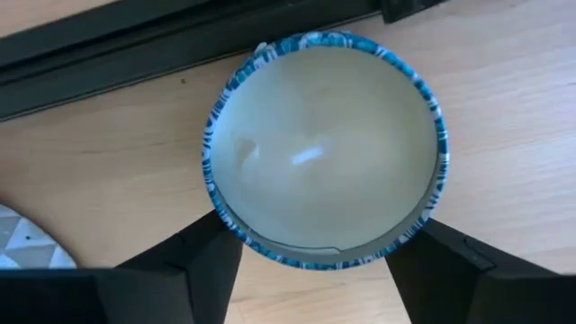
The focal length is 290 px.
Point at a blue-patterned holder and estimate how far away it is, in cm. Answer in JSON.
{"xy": [299, 41], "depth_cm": 6.3}
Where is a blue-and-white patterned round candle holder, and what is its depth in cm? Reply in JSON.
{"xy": [325, 153], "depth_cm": 7.8}
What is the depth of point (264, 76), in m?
0.07
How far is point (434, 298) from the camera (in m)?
0.07
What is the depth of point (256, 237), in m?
0.08
